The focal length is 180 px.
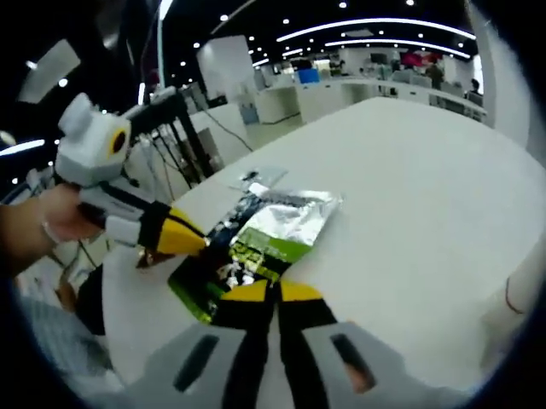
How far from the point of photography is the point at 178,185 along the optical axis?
145.8 centimetres

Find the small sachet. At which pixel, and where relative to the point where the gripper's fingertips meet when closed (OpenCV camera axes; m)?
(260, 177), offset (-0.031, -0.091, 0.129)

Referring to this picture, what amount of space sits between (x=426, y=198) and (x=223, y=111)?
73.56 inches

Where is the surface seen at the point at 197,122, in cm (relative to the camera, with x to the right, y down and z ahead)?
(-73.1, -76.8, 147.3)

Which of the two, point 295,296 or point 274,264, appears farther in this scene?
point 274,264

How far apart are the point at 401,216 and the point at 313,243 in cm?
9.5

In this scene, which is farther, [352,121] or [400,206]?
[352,121]

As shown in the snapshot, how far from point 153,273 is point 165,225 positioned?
7.9cm

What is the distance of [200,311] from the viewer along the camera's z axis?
11.6 centimetres

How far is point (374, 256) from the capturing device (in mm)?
121

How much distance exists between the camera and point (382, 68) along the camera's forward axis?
9.567 ft

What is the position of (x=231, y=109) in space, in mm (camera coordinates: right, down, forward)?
(-447, -982, 1665)

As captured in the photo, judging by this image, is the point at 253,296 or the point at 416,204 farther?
the point at 416,204

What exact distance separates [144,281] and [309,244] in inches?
7.26

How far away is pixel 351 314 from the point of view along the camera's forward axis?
0.092 m

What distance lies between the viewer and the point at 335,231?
151 millimetres

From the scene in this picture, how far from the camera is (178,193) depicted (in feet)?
4.833

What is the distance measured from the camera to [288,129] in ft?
8.704
